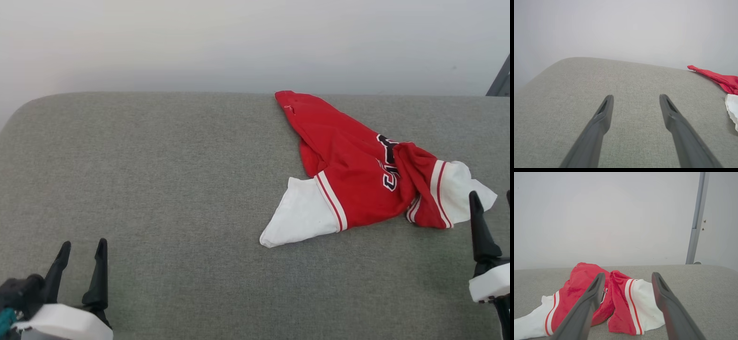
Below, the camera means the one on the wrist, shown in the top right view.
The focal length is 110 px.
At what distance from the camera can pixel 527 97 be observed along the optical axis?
28.7cm

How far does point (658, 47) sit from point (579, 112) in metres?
0.457

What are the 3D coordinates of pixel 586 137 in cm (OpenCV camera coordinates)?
(-2.3, 3.0, 6.9)

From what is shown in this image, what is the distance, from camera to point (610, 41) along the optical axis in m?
0.552

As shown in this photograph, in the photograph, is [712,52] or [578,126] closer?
[578,126]

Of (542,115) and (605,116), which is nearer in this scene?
(605,116)

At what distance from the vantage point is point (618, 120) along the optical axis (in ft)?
0.762

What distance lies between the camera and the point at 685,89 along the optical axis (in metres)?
0.321

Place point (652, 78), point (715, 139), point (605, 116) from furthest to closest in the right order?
1. point (652, 78)
2. point (715, 139)
3. point (605, 116)

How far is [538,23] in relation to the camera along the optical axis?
1.774 feet

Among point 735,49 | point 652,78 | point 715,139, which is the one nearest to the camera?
point 715,139

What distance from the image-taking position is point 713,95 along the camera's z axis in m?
0.308

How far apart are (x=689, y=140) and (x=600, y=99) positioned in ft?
0.772

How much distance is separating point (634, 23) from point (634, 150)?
48.2cm

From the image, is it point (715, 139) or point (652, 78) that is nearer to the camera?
point (715, 139)

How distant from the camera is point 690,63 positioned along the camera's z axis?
1.897 feet

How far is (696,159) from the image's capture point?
0.178 feet

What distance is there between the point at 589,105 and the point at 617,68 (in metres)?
0.188

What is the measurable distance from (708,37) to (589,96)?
1.899 feet

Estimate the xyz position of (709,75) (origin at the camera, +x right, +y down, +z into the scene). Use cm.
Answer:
(30.1, -3.2, 38.6)

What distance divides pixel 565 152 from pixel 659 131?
0.161 meters

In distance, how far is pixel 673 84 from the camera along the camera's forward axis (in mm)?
338

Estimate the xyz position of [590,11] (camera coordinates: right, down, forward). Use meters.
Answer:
(-0.151, -0.307, 0.489)
